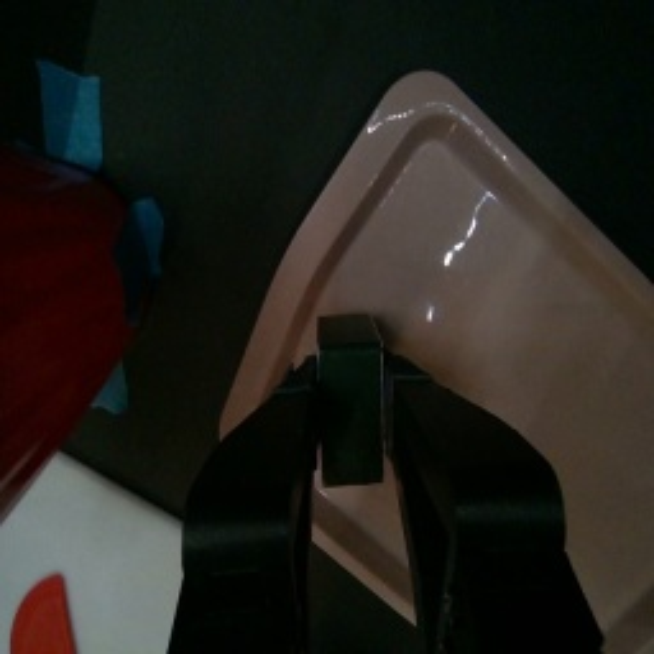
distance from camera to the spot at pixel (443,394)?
It's about 4.1 inches away.
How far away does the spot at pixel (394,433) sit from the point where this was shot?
About 4.6 inches from the camera.
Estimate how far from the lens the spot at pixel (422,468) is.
The camera is 3.6 inches from the spot at pixel (422,468).
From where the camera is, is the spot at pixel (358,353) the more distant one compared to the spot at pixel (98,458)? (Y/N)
N.
